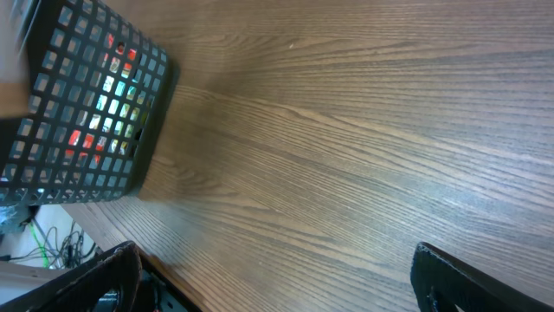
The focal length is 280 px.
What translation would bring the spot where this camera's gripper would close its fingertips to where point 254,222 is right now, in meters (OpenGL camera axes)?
(-0.032, -0.073, -0.353)

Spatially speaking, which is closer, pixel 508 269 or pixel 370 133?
pixel 508 269

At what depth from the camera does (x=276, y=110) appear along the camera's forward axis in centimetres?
47.0

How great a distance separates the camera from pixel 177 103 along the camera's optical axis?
24.57 inches

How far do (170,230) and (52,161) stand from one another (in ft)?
0.76

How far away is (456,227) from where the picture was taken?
30.5 centimetres

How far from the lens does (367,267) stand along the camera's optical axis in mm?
345

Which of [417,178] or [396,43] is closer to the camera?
[417,178]

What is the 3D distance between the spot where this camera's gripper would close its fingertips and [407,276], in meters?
0.29

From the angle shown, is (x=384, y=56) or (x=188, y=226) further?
(x=188, y=226)

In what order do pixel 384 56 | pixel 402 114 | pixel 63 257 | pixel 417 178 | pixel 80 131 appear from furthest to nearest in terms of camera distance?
pixel 63 257 > pixel 80 131 > pixel 384 56 > pixel 402 114 > pixel 417 178

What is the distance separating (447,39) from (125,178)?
0.61 m

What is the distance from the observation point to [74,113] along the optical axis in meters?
0.47

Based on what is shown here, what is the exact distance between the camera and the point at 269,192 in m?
0.44

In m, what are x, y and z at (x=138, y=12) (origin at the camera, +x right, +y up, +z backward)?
(-0.402, 0.420, -0.824)

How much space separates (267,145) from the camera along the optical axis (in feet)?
1.53

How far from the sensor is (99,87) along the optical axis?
1.626 feet

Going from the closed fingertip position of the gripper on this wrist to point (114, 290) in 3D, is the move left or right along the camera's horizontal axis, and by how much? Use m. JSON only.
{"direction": "left", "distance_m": 0.047}

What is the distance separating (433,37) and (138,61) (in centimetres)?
50.7

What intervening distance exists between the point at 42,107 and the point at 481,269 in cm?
62.5

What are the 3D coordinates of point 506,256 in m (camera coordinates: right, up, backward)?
(0.232, -0.101, -0.278)

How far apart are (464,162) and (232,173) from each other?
13.39 inches

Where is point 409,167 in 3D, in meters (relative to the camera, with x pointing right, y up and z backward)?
(0.166, -0.016, -0.343)

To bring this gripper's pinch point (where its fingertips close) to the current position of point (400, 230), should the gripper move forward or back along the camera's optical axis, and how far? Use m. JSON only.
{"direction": "forward", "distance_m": 0.239}

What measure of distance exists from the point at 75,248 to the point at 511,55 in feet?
10.00

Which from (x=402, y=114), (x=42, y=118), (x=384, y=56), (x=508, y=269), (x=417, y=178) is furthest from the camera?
(x=42, y=118)

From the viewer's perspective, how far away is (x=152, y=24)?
763 mm
